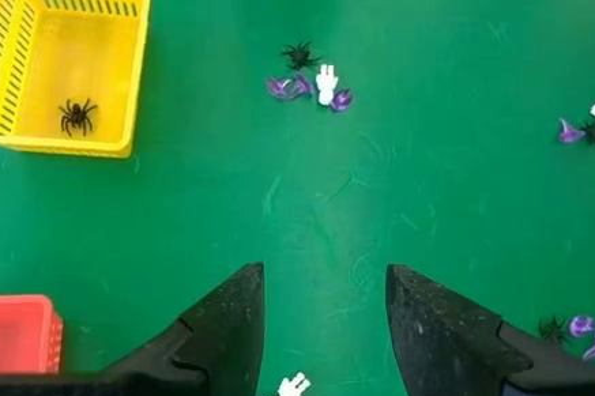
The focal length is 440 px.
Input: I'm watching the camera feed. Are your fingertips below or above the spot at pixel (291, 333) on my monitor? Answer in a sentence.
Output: In the image, the fingertips are above the spot at pixel (291, 333).
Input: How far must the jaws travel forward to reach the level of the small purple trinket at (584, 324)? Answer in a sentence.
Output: The axial distance from the jaws to the small purple trinket at (584, 324) is 21.3 cm.
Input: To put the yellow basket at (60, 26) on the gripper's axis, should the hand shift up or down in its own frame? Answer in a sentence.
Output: For pointing at the yellow basket at (60, 26), the required vertical shift in the tool frame is up.
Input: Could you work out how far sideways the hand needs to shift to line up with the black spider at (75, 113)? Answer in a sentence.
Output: I need to move sideways to line up with the black spider at (75, 113), and the move is 17.9 cm left.
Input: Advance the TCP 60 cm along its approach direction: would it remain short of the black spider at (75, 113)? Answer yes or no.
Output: No
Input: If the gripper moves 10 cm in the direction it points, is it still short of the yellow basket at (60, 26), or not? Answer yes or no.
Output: Yes
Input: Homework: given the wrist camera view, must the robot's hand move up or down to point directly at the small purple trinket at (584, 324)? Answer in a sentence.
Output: In the wrist camera frame, the gripper points at the small purple trinket at (584, 324) by going down.
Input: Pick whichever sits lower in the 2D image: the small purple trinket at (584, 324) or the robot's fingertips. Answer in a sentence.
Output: In the 2D image, the small purple trinket at (584, 324) appears lower than the robot's fingertips.
